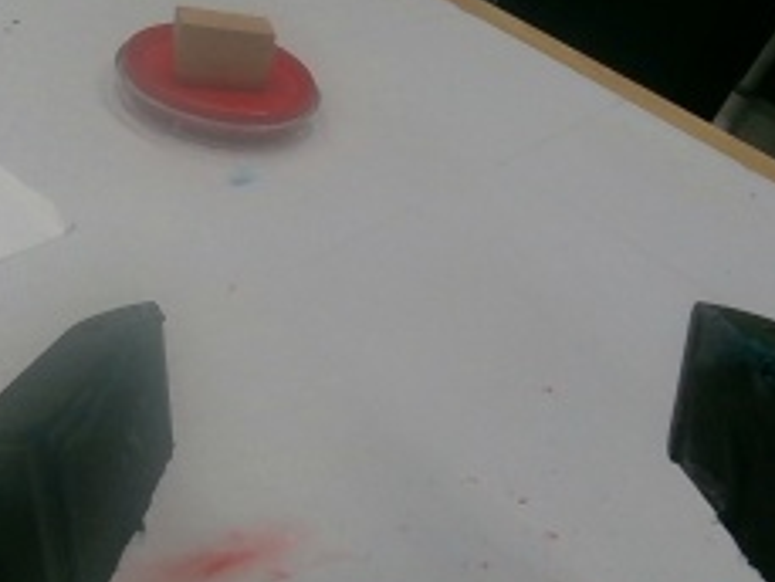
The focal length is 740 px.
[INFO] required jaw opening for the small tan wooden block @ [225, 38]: 2.5 cm
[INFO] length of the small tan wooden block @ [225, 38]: 3.6 cm
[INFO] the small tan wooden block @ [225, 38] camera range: 26.9 cm
